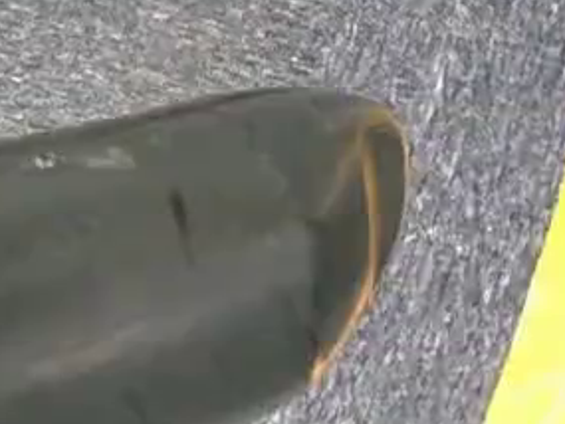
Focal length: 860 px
Operator: I'd like the distance from the camera to the surface at (46, 26). Round it. Don't use digits.
Robot: Fifty-six centimetres.
Operator: I'd like the distance from the camera to the surface at (554, 300). Round it. Don't use digits.
Robot: Forty-eight centimetres.
Operator: I'd like the distance from the camera to the surface at (441, 359). Round it. Don't use digits.
Robot: Fifty-one centimetres.
Operator: I'd like the distance from the camera to the surface at (454, 331). Round it. Don't use digits.
Robot: Fifty centimetres.
Operator: I'd like the distance from the camera to the surface at (488, 282). Round it. Don't use digits.
Robot: Forty-nine centimetres.
